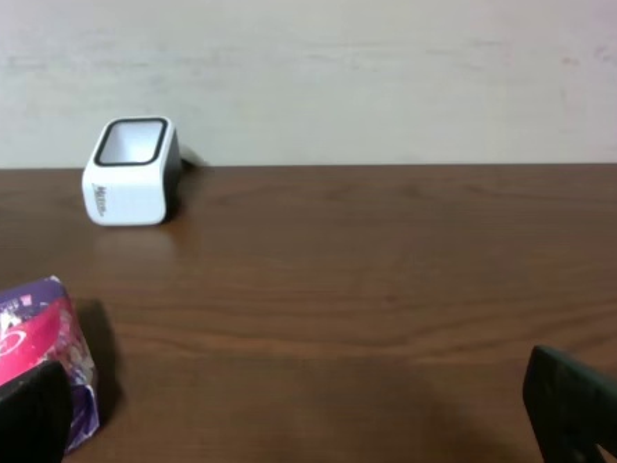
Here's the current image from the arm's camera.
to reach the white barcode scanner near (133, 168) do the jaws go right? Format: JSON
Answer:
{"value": false}
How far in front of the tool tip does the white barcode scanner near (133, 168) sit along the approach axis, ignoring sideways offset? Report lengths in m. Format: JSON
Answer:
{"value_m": 0.381}
